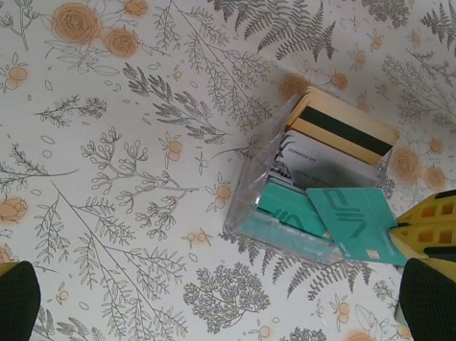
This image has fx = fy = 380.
Is the target, the teal card at (x=356, y=215), left or right of where the fingers are? Use a full sentence.
Answer:
Measured against the claw, the teal card at (x=356, y=215) lies right.
How far ahead of the fingertips is the teal card at (x=356, y=215), measured along the gripper's pointing direction? Use a full sentence.
Answer:
Moving straight along its axis, the tool tip reaches the level of the teal card at (x=356, y=215) after 15.0 centimetres.
